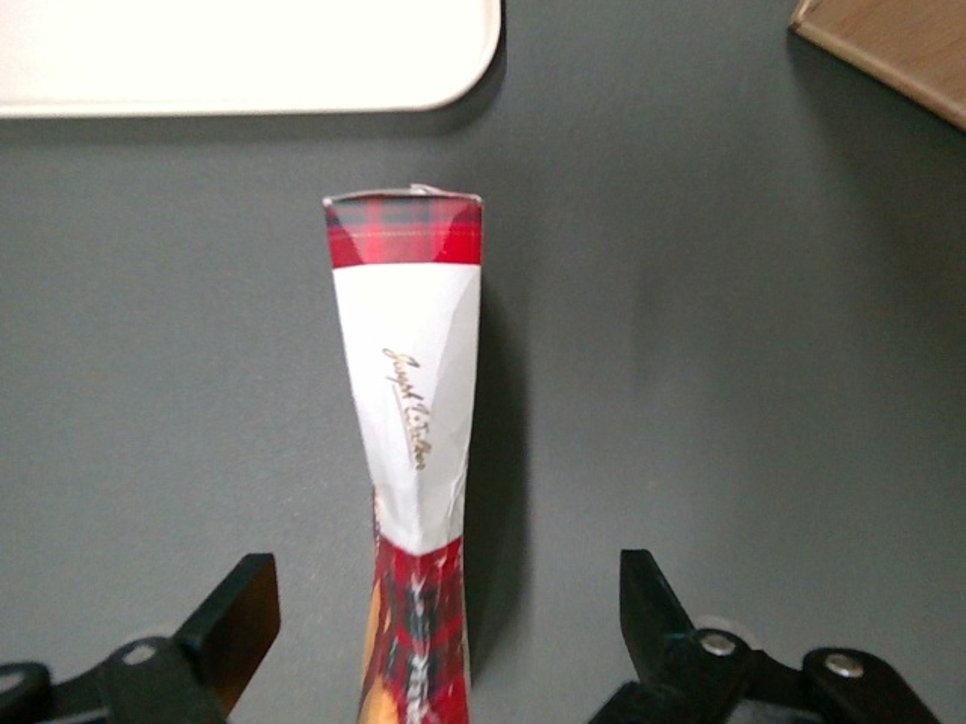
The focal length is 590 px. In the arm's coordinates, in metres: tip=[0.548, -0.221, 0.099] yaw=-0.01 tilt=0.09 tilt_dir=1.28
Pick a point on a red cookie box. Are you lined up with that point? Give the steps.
Red cookie box: pixel (417, 453)
Where the gripper would land: (444, 557)
Gap right in the image ~ -0.004 m
Gap up in the image ~ 0.033 m
Image right, in the arm's axes = (cos(yaw), sin(yaw)) = (cos(-0.01), sin(-0.01)) = (1.000, -0.010)
Image up, in the arm's axes = (-sin(yaw), cos(yaw)) = (0.010, 1.000)
Move = gap right * image right + gap up * image up = -0.004 * (1.000, -0.010) + 0.033 * (0.010, 1.000) = (-0.004, 0.033) m
New position = tip + move = (0.548, -0.221) + (-0.004, 0.033) = (0.544, -0.188) m
Distance to move = sqrt((-0.004)**2 + 0.033**2) = 0.033 m
Lined up (within 0.02 m)? 0.033 >= 0.02, so no
